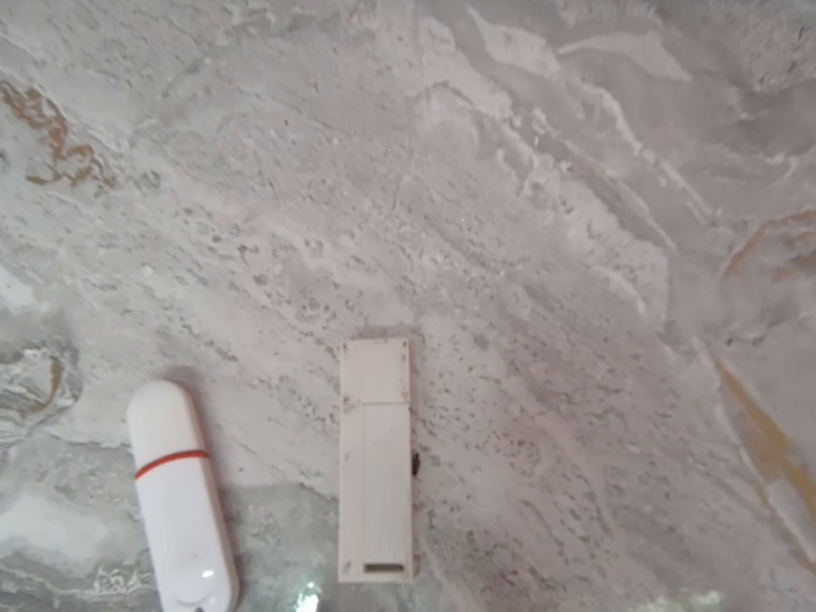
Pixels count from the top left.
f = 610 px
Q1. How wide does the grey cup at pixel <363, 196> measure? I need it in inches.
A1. I can't tell, because I don't see any grey cup.

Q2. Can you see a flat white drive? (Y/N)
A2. Y

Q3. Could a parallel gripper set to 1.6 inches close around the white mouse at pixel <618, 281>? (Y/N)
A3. This photo doesn't show any white mouse.

